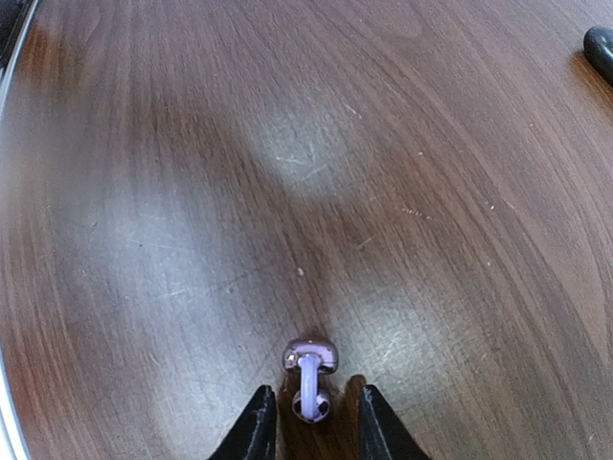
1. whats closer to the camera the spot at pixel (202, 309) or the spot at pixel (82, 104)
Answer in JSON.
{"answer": "spot at pixel (202, 309)"}
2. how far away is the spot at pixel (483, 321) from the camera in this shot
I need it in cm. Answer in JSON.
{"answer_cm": 10.2}
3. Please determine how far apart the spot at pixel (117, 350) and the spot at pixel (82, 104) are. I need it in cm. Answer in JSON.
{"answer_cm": 13.8}
